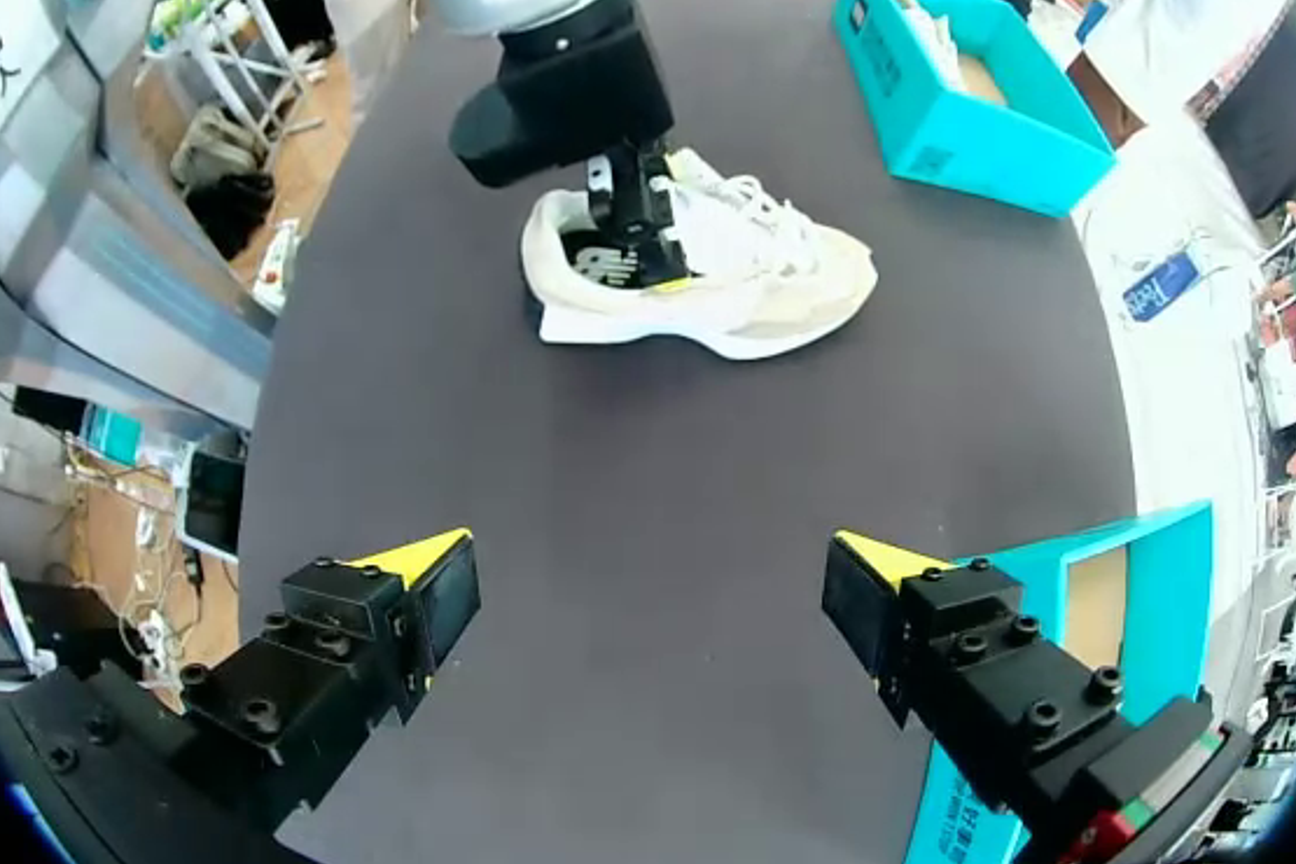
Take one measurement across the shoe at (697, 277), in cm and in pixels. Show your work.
Actual size ~ 13.0 cm
Edge pixels: (692, 338), (707, 166)
Size in pixels = sqrt((707 - 692)**2 + (338 - 166)**2) = 173 px
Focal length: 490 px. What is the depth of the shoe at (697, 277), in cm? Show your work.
Distance = focal length * actual size / size in pixels = 490 * 13.0 / 173 = 36.8 cm
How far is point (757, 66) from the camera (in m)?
0.538
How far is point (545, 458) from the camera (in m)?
0.368
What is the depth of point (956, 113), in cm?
37.6
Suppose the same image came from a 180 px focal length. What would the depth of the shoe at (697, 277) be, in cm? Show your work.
Distance = focal length * actual size / size in pixels = 180 * 13.0 / 173 = 13.5 cm
